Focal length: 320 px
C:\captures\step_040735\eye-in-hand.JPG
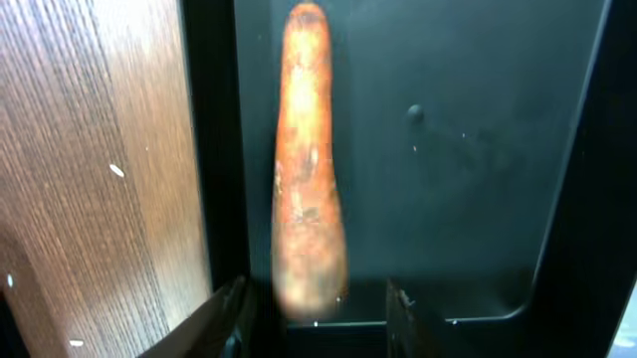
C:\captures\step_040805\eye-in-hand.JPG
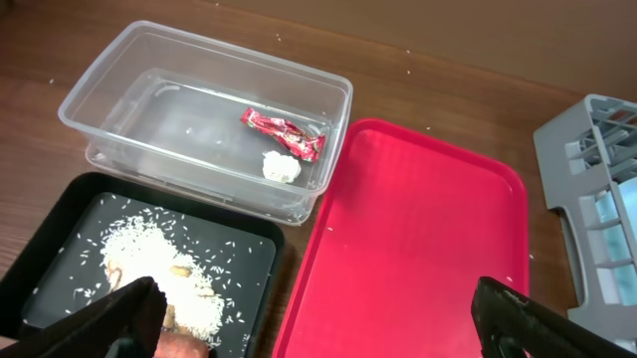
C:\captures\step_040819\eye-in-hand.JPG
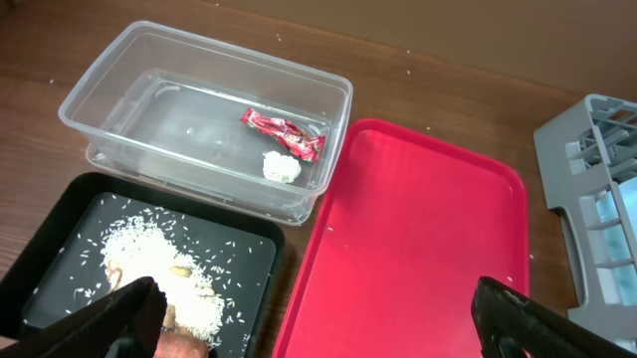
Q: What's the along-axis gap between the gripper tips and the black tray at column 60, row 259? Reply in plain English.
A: Around 8.9 inches forward.
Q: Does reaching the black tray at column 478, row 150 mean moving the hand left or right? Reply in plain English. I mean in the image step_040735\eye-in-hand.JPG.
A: Right, no doubt.
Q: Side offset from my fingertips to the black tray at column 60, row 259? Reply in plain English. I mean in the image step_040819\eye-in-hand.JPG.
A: 12.0 inches to the left, approximately.
